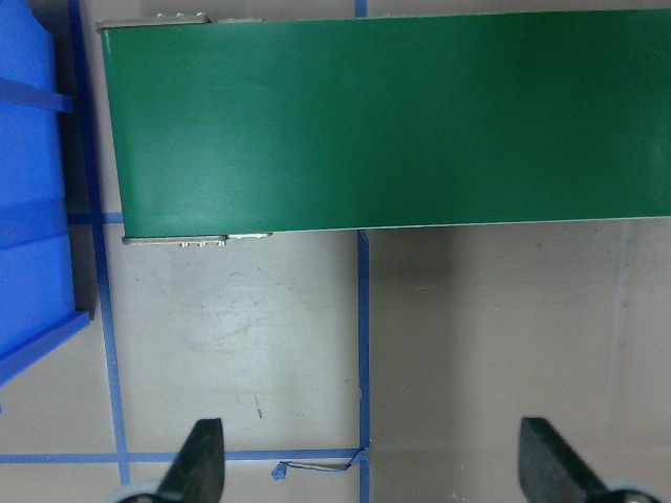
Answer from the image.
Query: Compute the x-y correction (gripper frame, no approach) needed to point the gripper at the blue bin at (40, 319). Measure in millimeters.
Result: left 254, down 21
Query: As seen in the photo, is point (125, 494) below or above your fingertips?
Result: below
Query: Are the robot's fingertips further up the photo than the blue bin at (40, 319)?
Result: no
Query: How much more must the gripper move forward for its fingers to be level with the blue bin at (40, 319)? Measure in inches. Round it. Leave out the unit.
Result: 9
